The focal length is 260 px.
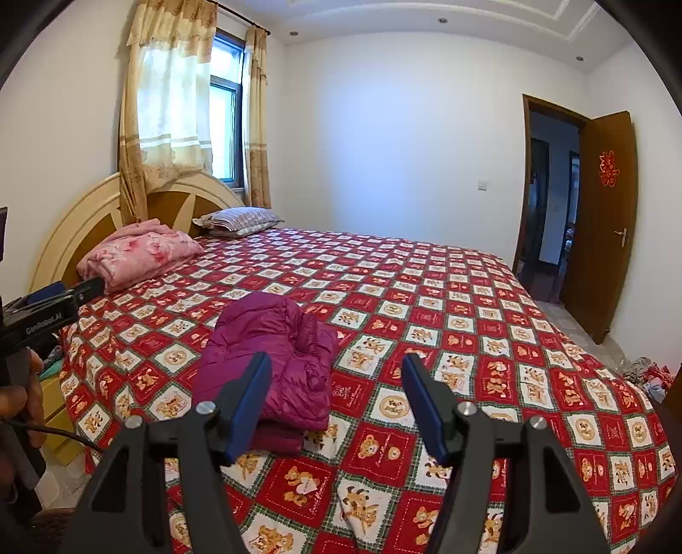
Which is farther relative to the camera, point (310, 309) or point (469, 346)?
point (310, 309)

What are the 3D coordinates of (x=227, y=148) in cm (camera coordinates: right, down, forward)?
(-93.5, -125.3, 191.5)

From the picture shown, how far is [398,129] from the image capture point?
2.030 metres

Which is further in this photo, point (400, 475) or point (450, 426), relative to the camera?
point (400, 475)

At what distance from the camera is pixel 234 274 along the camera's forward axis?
93.8 cm

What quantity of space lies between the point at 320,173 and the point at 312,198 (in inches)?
10.65

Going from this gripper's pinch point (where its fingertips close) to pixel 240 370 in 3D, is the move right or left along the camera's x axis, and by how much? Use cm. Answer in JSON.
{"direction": "left", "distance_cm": 13.7}

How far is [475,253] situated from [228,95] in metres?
2.337

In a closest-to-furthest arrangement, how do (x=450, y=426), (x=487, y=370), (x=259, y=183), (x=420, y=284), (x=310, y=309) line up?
(x=450, y=426), (x=487, y=370), (x=310, y=309), (x=420, y=284), (x=259, y=183)

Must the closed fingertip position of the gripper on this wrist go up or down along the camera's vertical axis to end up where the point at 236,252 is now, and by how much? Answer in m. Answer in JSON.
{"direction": "up", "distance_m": 0.234}

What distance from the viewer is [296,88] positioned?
2.115 meters

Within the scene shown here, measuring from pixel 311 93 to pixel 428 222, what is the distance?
1.773 metres

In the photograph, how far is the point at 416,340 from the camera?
1.904ft

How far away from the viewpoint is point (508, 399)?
1.213 ft

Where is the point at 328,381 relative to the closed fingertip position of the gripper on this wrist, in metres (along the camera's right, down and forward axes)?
(-0.009, 0.108, 0.268)

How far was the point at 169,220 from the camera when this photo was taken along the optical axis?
1.383m

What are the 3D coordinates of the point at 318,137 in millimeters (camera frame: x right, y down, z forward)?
(-153, -1531, 2273)

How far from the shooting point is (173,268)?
102.6cm

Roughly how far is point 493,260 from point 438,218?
1.116 m

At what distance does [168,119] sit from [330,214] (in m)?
1.786

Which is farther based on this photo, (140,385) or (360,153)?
(360,153)

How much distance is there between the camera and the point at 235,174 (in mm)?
2029

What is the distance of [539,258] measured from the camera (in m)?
3.256

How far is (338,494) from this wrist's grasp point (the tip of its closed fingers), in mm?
255

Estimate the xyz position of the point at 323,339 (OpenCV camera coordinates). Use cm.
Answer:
(-1.9, 9.4, 50.1)

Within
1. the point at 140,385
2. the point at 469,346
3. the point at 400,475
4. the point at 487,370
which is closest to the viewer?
the point at 400,475

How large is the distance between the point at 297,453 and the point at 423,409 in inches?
12.07
